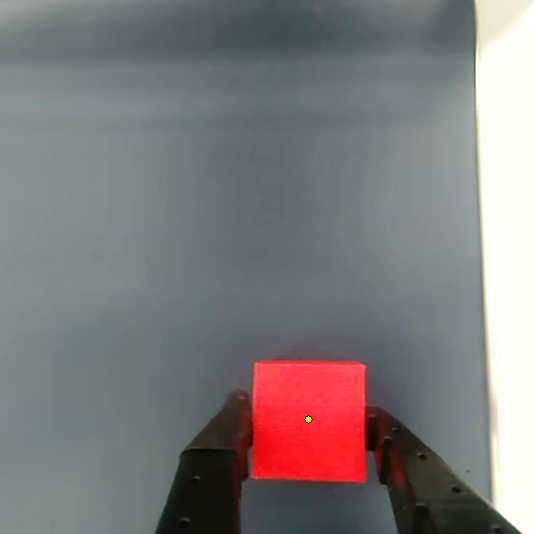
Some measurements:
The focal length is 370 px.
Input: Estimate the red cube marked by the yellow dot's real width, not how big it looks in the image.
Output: 0.038 meters
